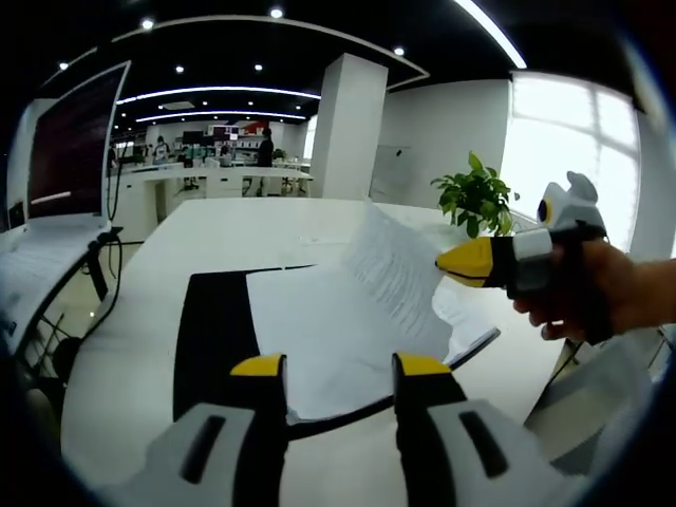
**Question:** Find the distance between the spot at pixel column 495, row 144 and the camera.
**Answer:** 1.92 m

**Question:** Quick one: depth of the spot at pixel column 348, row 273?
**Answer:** 0.43 m

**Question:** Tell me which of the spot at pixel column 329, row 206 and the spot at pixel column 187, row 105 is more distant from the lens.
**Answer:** the spot at pixel column 187, row 105

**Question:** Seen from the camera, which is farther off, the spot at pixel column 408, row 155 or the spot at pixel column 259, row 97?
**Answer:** the spot at pixel column 259, row 97

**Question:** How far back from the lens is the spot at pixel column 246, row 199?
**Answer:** 0.97 m

